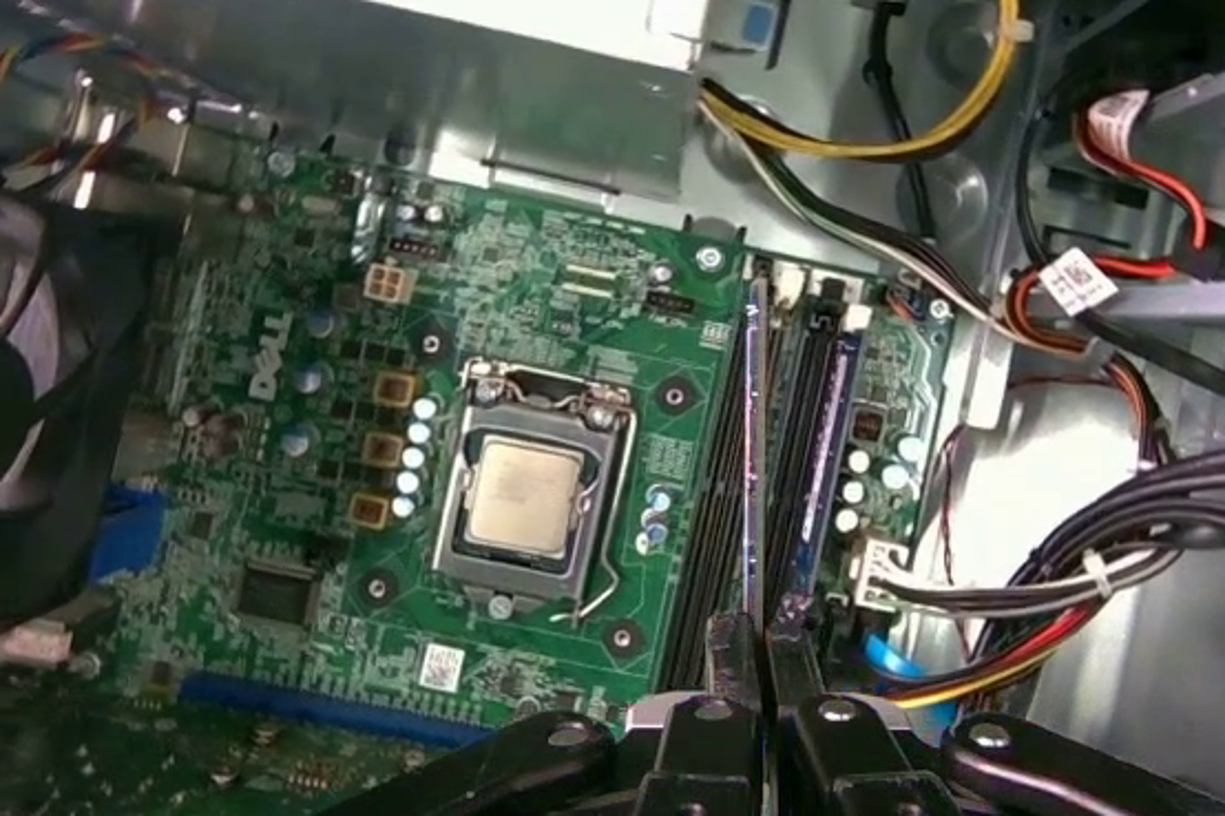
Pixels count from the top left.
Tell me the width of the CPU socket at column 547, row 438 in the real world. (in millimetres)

49 millimetres

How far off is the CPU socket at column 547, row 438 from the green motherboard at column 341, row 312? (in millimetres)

73 millimetres

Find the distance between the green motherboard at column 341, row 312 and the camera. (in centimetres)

26.2 centimetres

